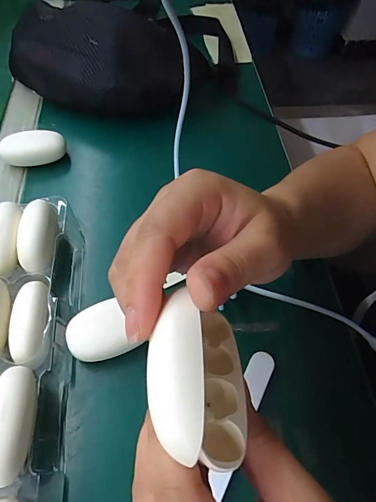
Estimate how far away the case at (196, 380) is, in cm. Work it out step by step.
Edges: (180, 289), (192, 467)
Actual size ≈ 6.9 cm
Size in the image = √((192 - 180)² + (467 - 289)²) = 178 px
Focal length ≈ 360 px
Distance = focal length × actual size / size in the image = 360 × 6.9 / 178 = 14.0 cm
